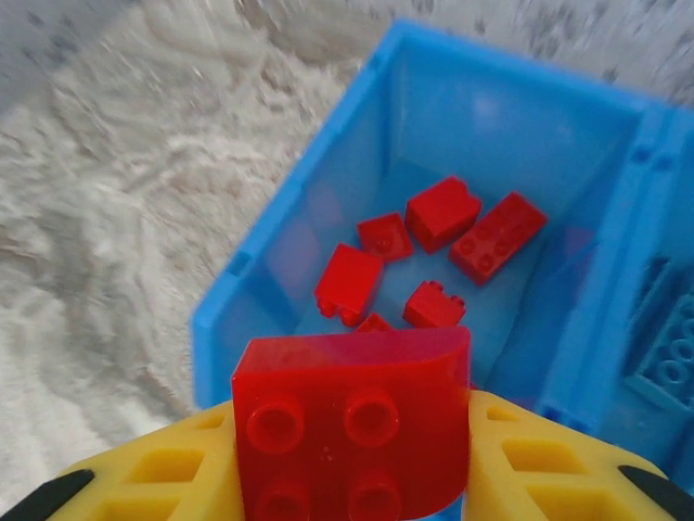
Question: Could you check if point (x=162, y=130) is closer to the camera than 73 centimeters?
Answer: Yep

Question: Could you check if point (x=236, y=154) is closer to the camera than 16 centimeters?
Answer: Nope

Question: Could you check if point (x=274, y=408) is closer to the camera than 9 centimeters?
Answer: Yep

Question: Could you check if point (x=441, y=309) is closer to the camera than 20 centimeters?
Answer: Nope

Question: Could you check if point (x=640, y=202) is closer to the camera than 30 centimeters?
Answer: Yep

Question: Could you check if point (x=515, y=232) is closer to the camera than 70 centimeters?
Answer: Yep

